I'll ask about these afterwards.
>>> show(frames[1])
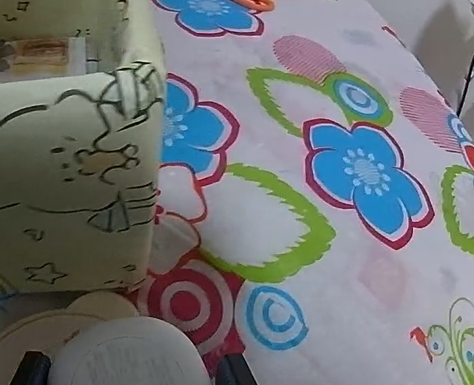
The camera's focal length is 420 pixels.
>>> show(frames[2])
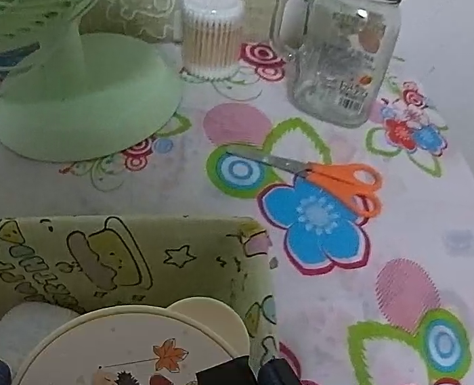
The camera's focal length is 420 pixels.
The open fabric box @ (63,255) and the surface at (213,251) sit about 7cm from each other.
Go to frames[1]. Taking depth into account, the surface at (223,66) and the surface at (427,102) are 16cm apart.
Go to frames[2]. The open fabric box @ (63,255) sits 17cm from the camera.
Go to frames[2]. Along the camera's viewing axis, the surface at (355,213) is 31cm out.
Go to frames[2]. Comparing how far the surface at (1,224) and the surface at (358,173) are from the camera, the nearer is the surface at (1,224).
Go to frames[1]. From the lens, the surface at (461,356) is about 17cm away.
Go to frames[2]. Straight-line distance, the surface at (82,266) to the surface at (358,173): 24cm.
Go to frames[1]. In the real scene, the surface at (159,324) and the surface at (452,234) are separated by 18cm, point to point.
